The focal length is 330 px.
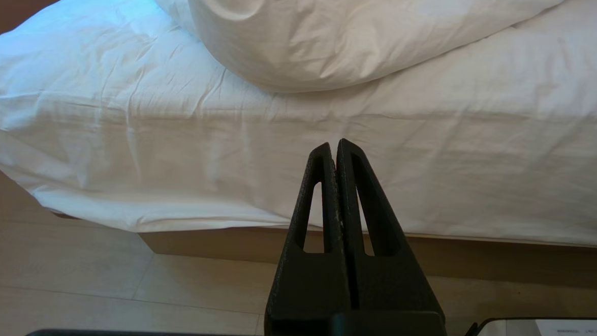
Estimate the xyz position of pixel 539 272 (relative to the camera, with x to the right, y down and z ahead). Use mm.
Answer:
(526, 229, 713)

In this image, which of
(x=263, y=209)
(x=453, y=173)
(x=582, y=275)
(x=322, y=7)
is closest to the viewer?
(x=322, y=7)

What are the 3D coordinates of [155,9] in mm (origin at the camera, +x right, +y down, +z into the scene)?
(-262, -288, 610)

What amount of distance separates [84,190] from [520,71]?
2.362 feet

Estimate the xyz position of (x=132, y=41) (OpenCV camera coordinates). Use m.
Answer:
(-0.265, -0.202, 0.535)

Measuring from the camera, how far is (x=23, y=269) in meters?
0.927

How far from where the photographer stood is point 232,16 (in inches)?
12.50

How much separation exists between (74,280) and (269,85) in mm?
845

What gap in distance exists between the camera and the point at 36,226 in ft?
3.339

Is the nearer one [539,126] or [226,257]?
[539,126]

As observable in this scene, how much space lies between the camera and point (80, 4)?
2.233 feet

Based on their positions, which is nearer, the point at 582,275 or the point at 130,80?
the point at 130,80

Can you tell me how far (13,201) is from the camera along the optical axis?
1093 millimetres

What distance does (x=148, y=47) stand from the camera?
0.515 m

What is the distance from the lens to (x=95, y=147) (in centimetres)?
53.6

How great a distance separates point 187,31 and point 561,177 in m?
0.555

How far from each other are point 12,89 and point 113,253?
1.759ft

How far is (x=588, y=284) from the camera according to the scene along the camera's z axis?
2.335 ft

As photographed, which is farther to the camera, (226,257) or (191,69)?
(226,257)

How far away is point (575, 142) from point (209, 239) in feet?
2.298

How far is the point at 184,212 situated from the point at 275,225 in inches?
6.34

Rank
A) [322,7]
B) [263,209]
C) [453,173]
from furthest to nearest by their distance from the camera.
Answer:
1. [263,209]
2. [453,173]
3. [322,7]

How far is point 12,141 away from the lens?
0.570 metres
